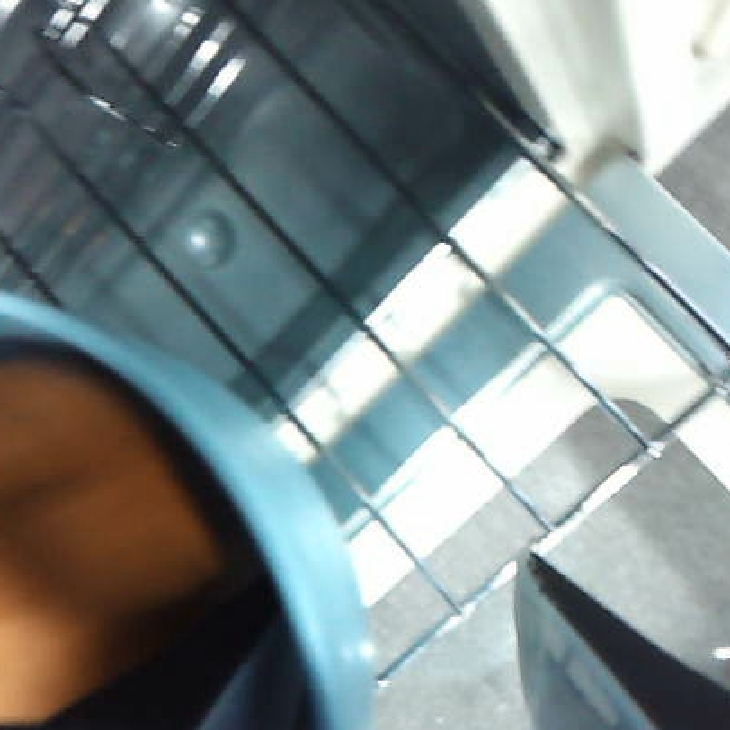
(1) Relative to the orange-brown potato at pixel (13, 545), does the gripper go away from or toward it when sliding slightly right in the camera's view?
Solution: away from
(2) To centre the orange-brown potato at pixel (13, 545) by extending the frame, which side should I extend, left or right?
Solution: left
